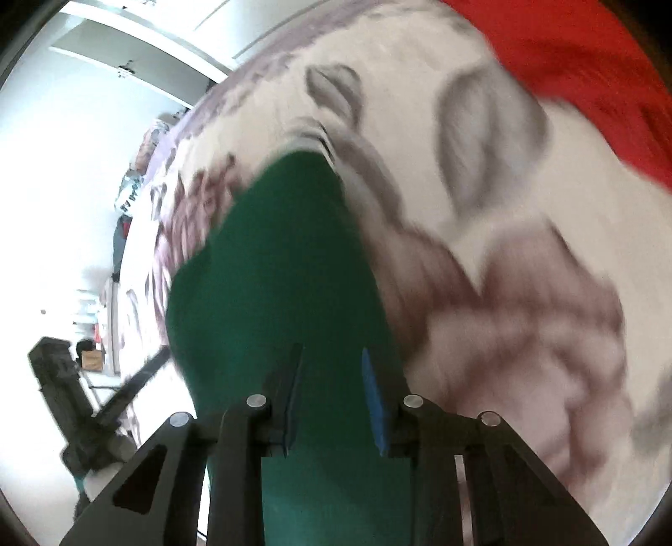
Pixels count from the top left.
How much farther off is the spot at x=228, y=430 than the spot at x=433, y=500?
=> 1.0 inches
distance from camera to the spot at x=395, y=434?
=> 2.8 inches
depth of the spot at x=389, y=422 relative to the spot at x=241, y=501, how much more
=> 1.3 inches
How much distance separates the camera from the spot at x=394, y=421?
=> 3.0 inches
